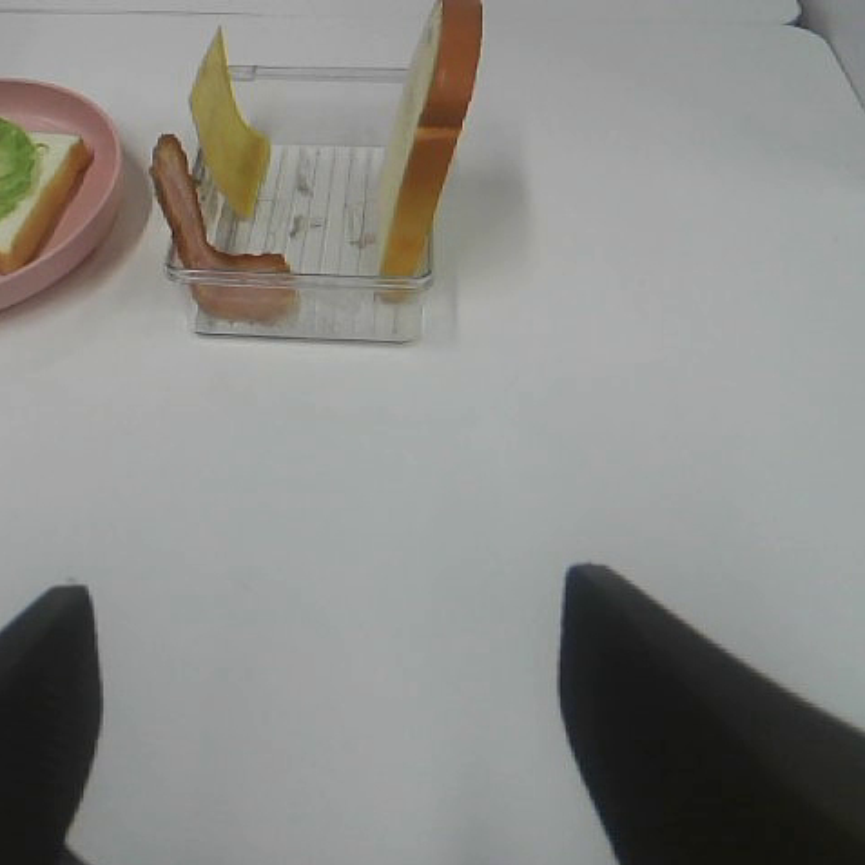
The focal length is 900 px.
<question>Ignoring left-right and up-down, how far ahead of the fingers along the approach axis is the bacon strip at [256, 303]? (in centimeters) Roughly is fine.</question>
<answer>35 cm ahead.</answer>
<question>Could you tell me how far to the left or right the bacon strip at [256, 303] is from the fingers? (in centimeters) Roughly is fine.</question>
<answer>My estimate is 2 cm left.</answer>
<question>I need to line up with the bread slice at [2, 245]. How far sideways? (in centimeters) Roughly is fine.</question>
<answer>Something like 16 cm left.</answer>
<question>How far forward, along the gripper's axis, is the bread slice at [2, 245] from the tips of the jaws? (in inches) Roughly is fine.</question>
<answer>Looks like 16 in.</answer>
